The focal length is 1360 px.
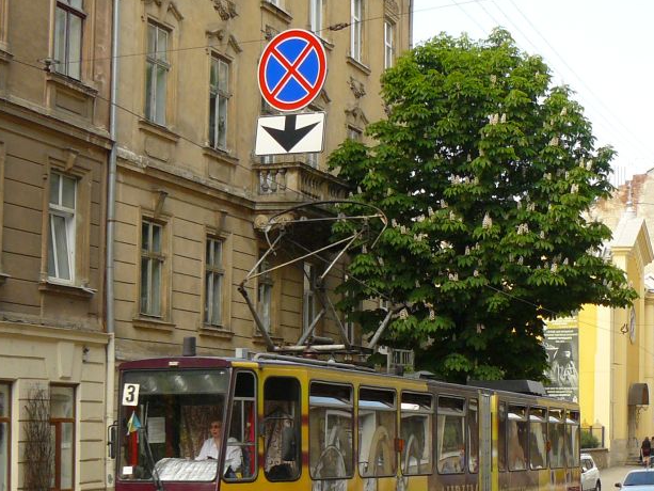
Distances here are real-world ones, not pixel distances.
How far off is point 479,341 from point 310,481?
15.6m

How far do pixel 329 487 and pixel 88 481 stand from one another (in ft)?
30.9

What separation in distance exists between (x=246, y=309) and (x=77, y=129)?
7.51 metres

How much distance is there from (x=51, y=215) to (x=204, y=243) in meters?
5.18

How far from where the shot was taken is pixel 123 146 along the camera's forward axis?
2545 cm

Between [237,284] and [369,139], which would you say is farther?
[369,139]

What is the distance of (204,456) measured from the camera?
14.4 meters

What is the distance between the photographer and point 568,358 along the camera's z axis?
62.3 m

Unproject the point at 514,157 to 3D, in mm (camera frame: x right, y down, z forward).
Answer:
(4114, -1922, 30159)

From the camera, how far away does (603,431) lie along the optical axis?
63606 mm

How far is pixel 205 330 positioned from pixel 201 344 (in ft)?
1.06

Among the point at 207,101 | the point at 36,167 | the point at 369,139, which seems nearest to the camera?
the point at 36,167

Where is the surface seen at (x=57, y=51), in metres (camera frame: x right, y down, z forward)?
(-4.74, -3.40, 23.99)

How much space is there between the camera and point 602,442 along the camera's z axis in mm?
62921

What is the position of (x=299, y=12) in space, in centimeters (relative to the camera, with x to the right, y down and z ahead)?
(-67, -557, 3297)

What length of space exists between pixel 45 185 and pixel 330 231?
30.7 ft

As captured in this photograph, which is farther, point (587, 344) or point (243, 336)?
point (587, 344)

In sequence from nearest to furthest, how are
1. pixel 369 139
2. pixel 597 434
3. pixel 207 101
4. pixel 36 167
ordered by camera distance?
pixel 36 167 < pixel 207 101 < pixel 369 139 < pixel 597 434

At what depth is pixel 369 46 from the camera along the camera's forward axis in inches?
1470

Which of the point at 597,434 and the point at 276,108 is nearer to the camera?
the point at 276,108

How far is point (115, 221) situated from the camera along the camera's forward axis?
988 inches

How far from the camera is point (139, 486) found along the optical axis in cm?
1453

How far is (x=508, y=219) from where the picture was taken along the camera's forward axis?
30.2m
